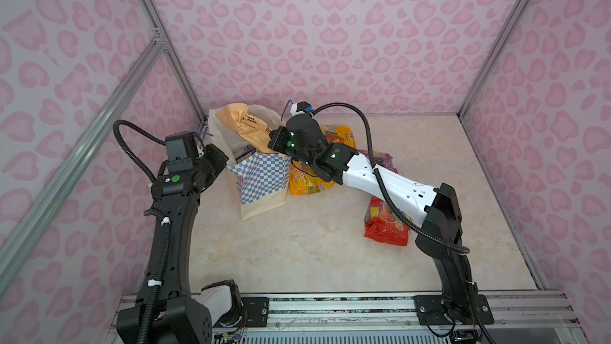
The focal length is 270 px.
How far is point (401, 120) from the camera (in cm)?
122.4
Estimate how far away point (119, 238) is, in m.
0.759
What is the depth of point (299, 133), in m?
0.582
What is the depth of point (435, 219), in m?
0.475
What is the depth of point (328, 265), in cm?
83.0
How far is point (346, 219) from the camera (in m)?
0.927
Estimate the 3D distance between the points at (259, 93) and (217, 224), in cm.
54.8
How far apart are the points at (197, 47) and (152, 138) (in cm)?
48.5
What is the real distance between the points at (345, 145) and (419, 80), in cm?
68.3
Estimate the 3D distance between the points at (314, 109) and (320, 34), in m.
0.406
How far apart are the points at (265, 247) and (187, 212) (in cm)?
43.4
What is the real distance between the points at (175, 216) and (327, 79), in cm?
80.3
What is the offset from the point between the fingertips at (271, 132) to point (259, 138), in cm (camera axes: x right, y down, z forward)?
-3.5, 1.4, 1.4
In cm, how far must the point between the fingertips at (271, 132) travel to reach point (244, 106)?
10.2
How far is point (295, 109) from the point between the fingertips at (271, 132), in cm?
11.3
